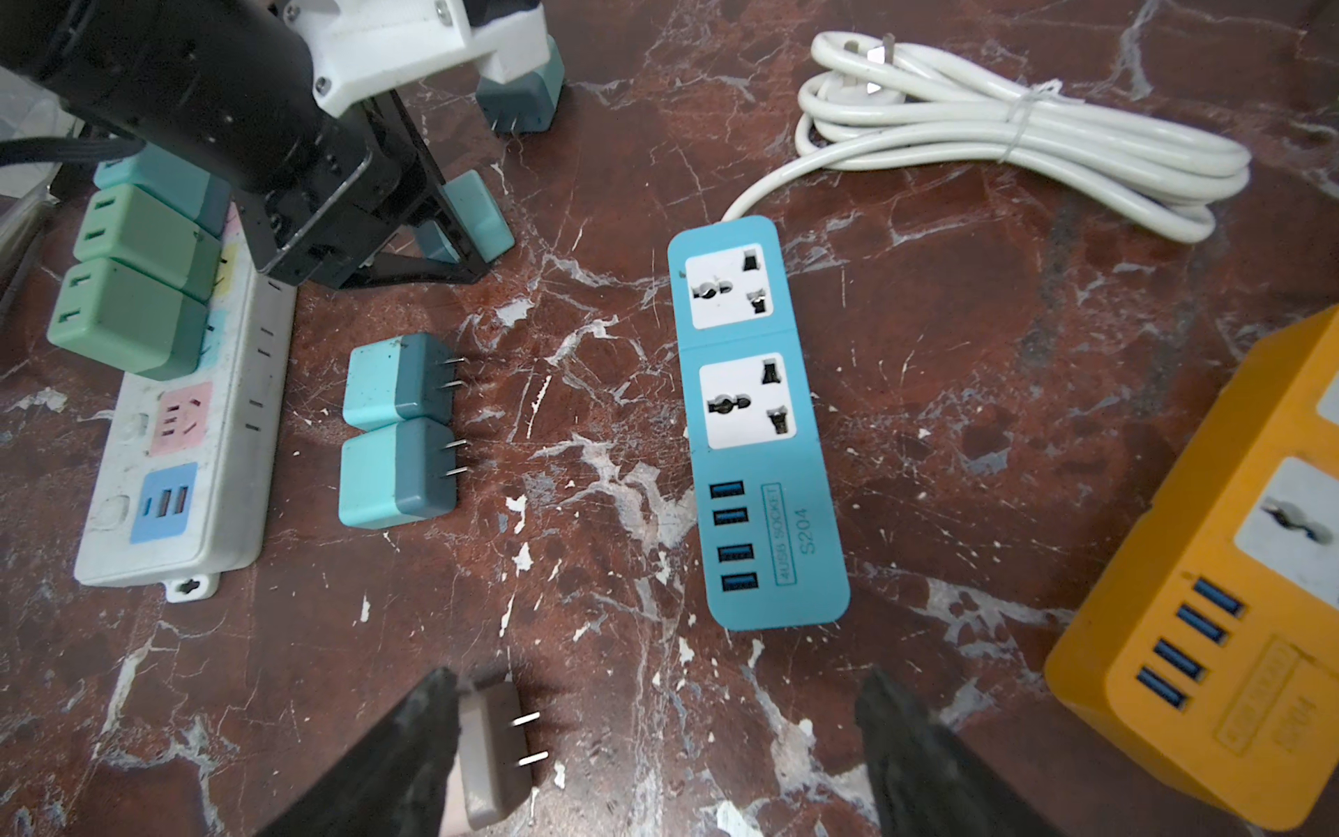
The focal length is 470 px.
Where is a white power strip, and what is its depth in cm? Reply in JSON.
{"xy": [174, 527], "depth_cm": 22.8}
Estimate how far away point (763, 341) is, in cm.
19.4
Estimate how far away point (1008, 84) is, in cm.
20.6
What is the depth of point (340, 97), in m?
0.173
